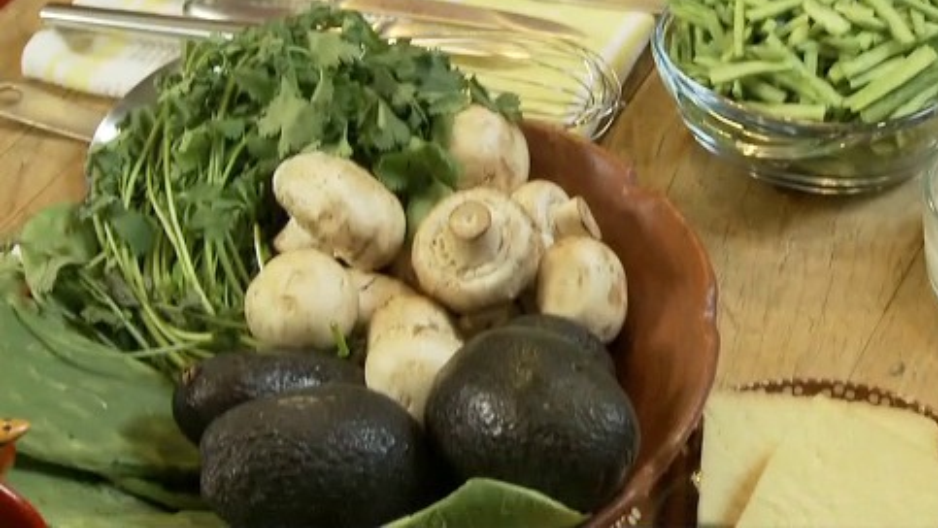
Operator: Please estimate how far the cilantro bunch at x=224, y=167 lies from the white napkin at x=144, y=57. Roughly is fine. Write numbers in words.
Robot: twenty-four centimetres
